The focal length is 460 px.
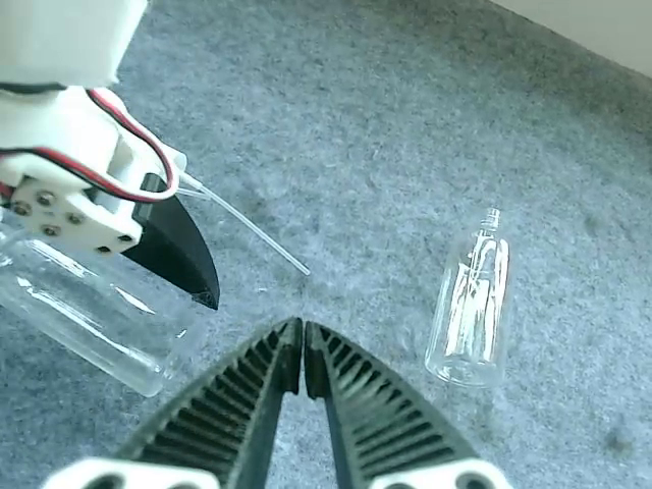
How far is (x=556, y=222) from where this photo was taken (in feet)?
1.120

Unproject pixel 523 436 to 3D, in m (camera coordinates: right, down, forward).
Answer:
(0.105, 0.108, 0.261)

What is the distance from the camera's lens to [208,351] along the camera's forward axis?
0.237m

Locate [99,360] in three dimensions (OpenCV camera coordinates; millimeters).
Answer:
(-115, 55, 222)

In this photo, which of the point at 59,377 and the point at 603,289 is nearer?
the point at 59,377

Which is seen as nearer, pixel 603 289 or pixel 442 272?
pixel 442 272

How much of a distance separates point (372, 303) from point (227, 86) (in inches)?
7.06

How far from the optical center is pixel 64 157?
0.125 meters

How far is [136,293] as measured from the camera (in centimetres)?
24.0

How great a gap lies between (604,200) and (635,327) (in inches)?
4.14

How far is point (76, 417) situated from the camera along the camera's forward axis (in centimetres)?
20.9

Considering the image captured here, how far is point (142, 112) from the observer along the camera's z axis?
0.290m

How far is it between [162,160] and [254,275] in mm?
112

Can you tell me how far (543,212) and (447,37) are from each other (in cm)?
18.0

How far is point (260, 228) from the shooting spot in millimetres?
275

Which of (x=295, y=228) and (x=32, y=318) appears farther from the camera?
(x=295, y=228)

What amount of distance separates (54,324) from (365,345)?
0.159m

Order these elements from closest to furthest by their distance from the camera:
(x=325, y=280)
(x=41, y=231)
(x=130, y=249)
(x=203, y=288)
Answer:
(x=41, y=231)
(x=130, y=249)
(x=203, y=288)
(x=325, y=280)

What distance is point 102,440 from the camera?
208 millimetres

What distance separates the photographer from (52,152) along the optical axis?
0.123m

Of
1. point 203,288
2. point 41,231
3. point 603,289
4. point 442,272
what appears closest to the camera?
point 41,231

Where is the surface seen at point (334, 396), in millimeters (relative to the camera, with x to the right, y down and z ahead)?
(-1, 32, 98)

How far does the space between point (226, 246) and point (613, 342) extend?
0.852 ft
